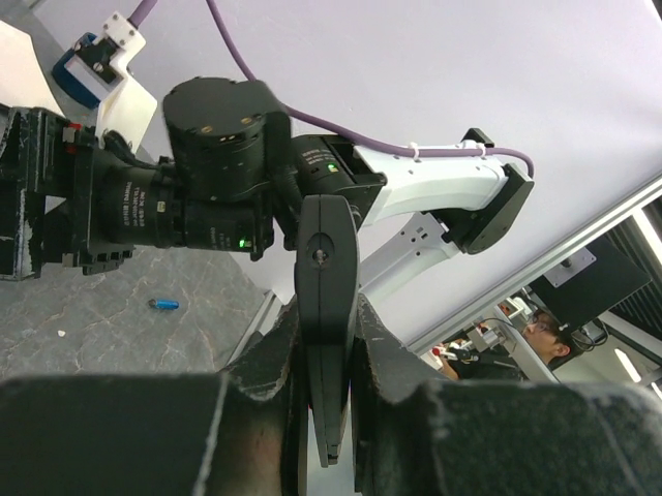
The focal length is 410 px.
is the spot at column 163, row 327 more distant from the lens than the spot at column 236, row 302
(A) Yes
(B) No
(B) No
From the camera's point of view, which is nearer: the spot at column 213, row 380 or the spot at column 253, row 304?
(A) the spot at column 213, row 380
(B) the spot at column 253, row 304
(A) the spot at column 213, row 380
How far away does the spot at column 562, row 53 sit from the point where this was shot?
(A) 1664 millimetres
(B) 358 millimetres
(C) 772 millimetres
(C) 772 millimetres
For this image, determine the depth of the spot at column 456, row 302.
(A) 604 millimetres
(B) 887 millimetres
(B) 887 millimetres
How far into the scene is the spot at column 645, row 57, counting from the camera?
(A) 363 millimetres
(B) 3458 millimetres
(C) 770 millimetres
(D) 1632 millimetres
(C) 770 millimetres
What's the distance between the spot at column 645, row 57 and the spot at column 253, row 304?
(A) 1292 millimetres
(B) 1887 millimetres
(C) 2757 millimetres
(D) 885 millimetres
(D) 885 millimetres
